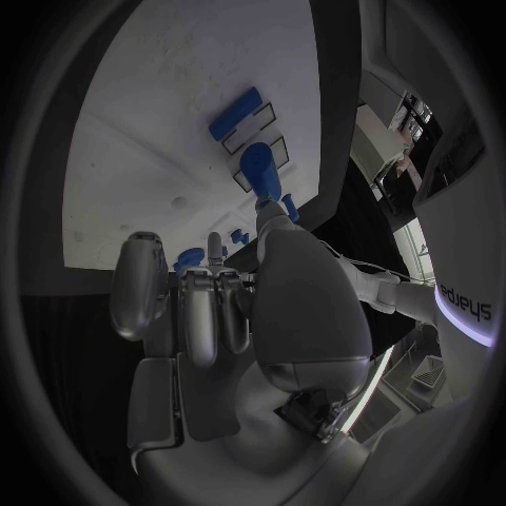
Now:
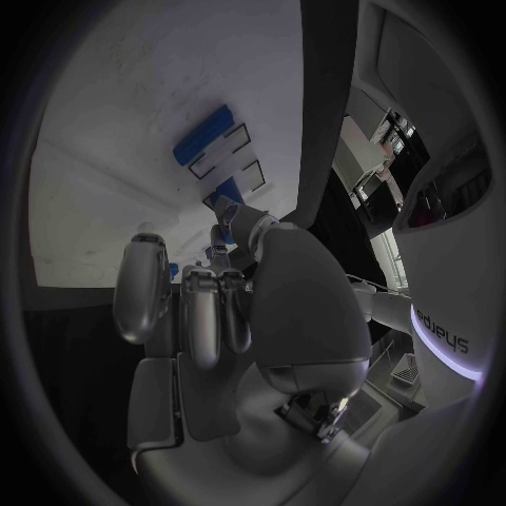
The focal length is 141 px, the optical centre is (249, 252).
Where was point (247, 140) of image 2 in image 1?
[273, 118]
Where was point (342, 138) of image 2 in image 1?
[359, 127]
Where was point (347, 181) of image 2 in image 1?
[367, 172]
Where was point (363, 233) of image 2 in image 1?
[385, 225]
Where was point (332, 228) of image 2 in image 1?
[354, 220]
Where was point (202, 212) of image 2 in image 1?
[231, 192]
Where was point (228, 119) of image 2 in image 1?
[256, 100]
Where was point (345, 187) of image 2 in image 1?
[366, 178]
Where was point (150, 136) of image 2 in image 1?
[188, 114]
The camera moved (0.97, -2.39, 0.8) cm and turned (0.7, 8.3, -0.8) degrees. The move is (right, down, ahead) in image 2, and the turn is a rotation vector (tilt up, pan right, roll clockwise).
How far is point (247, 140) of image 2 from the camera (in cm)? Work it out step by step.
Same point in image 1: (273, 118)
Lens distortion: too large to triangulate
Depth by eye ≈ 11.0 cm
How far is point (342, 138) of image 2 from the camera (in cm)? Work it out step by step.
Same point in image 1: (359, 127)
Lens distortion: too large to triangulate
Depth by eye ≈ 100.2 cm
